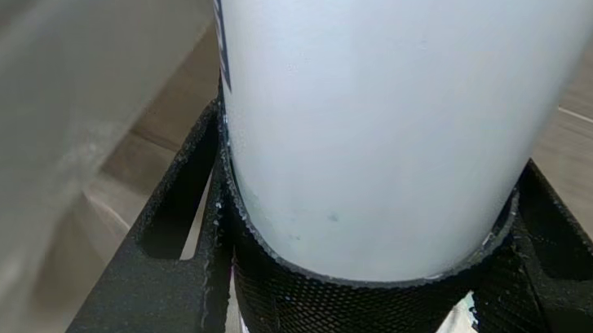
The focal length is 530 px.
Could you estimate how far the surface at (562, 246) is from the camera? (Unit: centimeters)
8.2 cm.
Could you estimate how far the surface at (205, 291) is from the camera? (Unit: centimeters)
7.5 cm.
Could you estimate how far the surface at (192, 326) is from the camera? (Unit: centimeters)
7.0 cm.
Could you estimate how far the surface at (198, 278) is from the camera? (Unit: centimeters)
7.6 cm.
